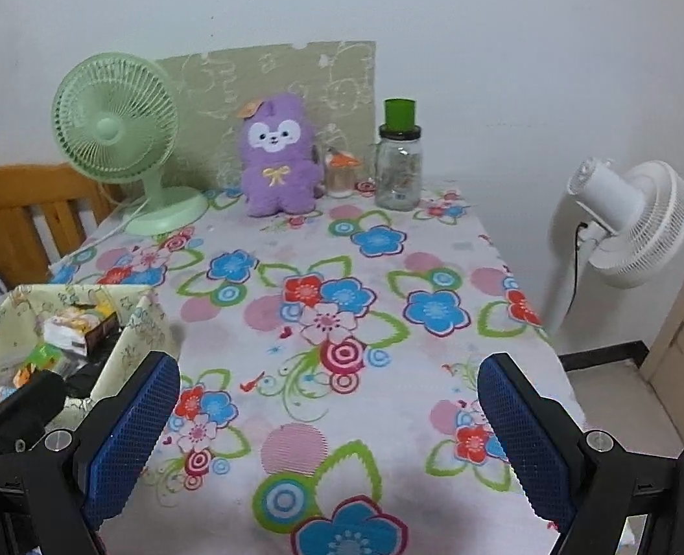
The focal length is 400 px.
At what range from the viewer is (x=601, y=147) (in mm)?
756

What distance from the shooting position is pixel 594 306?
1055mm

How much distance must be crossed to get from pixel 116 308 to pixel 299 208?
38.2cm

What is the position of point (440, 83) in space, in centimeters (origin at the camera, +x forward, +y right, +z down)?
(68.5, 19.3, -36.7)

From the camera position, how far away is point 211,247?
1.981ft

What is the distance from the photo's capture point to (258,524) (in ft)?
0.870

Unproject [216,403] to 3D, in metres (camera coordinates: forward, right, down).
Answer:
(0.360, -0.119, 0.124)

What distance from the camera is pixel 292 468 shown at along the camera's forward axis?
31.0 cm

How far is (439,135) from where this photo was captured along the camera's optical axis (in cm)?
74.7

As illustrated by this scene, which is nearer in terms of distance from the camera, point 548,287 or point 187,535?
point 187,535

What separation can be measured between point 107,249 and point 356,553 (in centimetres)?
60.4

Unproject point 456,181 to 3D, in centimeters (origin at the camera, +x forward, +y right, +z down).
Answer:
(80.5, 24.4, -20.1)

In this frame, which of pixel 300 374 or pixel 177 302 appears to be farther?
pixel 177 302

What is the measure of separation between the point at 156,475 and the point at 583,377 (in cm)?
139.3

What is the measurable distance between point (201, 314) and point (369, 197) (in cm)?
39.3

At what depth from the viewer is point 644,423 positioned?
3.312 ft

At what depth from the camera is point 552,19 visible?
0.594m

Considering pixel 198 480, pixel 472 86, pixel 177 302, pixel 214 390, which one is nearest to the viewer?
pixel 198 480

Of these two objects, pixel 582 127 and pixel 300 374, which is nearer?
pixel 300 374

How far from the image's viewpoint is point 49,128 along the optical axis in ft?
2.211

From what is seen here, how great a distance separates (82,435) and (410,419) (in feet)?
1.045

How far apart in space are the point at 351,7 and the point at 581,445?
0.740m

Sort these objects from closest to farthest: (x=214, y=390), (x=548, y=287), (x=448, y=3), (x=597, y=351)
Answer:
(x=214, y=390), (x=448, y=3), (x=548, y=287), (x=597, y=351)
